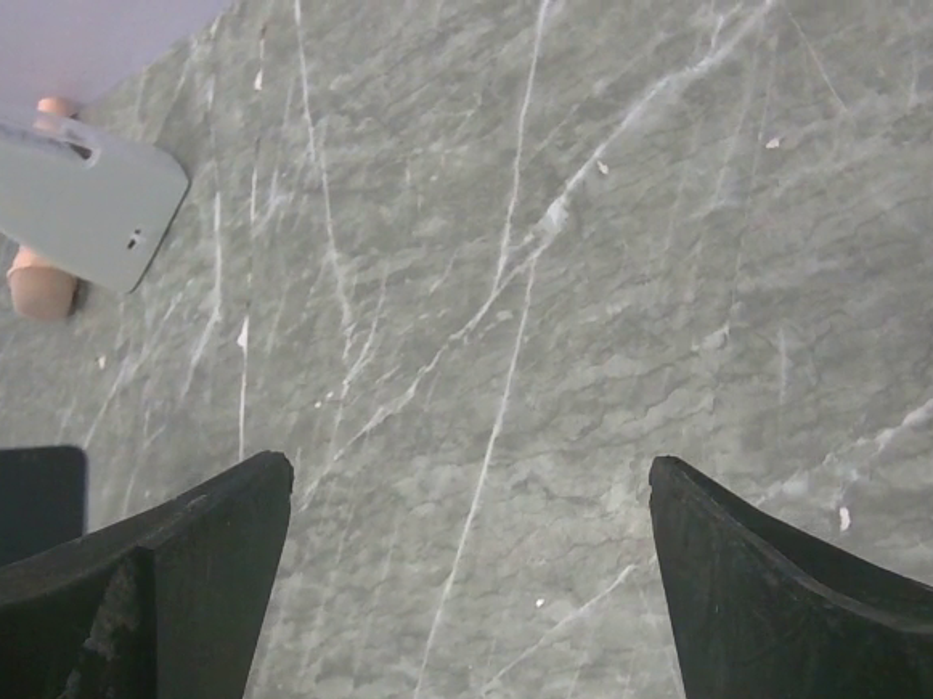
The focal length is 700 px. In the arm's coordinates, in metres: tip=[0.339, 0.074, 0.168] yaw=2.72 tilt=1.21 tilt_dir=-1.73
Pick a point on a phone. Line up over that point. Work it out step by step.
Phone: at (13, 502)
Spot straight below the gripper: (701, 514)
Offset right in the picture ≈ -0.361 m
Offset up in the picture ≈ 0.013 m
Picture right, in the arm's axes = (cos(yaw), sin(yaw)) = (cos(2.72), sin(2.72)) = (-0.912, 0.409)
Picture up, in the arm's axes = (-sin(yaw), cos(yaw)) = (-0.409, -0.912)
Move = offset right * picture right + offset up * picture up = -0.361 * (-0.912, 0.409) + 0.013 * (-0.409, -0.912) = (0.324, -0.160) m
New position = tip + move = (0.339, 0.074) + (0.324, -0.160) = (0.663, -0.086) m
Length of the move = sqrt(0.324^2 + (-0.160)^2) = 0.361 m
Lined up before the move (within 0.02 m)? 0.361 >= 0.02, so no
